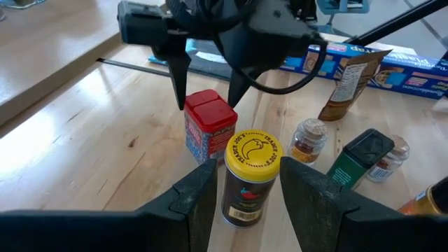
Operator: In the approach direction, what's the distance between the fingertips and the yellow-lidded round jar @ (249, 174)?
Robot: 58 mm
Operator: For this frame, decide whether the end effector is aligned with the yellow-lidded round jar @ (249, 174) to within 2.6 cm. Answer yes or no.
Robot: No
